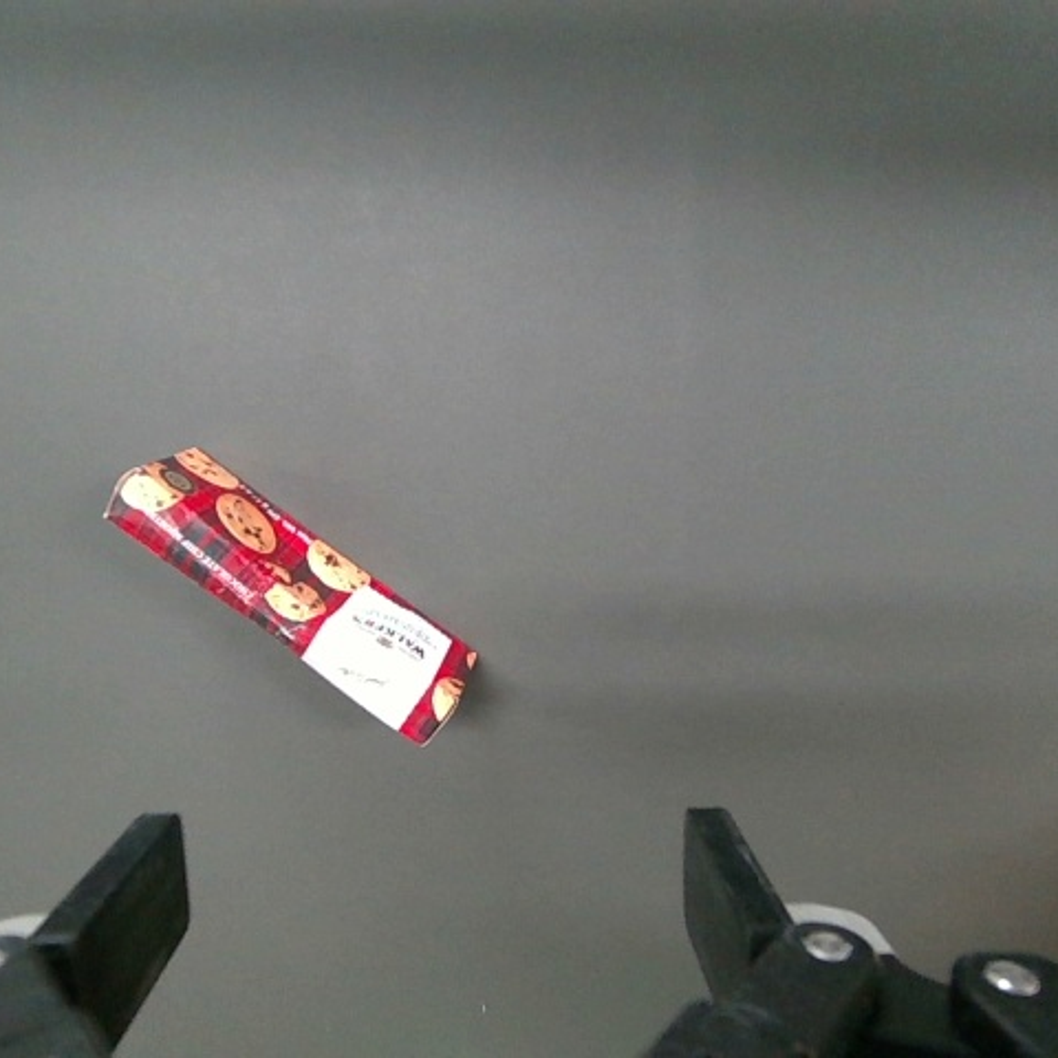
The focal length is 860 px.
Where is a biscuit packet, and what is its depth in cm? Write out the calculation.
Location: (179, 505)
Edges: (135, 470), (454, 705)
Span in the image = √((454 − 135)² + (705 − 470)²) = 396 px
Real span ≈ 23.1 cm
Distance from the camera = focal length × real span ÷ span in the image = 860 × 23.1 ÷ 396 = 50.2 cm
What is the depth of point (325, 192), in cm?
51.5
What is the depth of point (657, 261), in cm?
52.0
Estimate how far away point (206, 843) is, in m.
0.606
